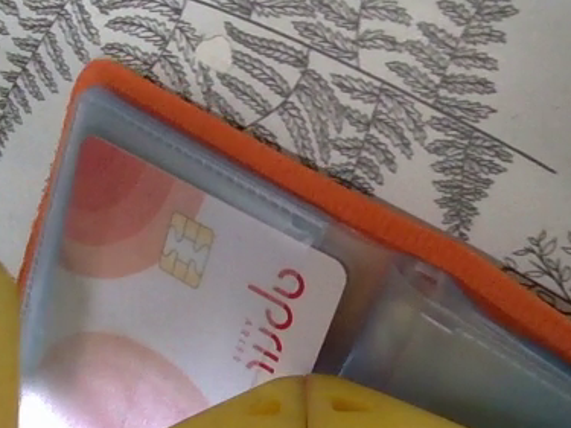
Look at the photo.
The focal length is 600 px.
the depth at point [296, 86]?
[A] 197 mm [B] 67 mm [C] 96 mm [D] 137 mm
C
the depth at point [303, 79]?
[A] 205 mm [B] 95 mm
B
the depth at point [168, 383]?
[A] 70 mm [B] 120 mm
B
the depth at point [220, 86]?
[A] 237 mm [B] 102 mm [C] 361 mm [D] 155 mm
B
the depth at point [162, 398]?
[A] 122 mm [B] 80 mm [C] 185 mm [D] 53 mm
A
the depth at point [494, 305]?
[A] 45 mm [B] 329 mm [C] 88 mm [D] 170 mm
C
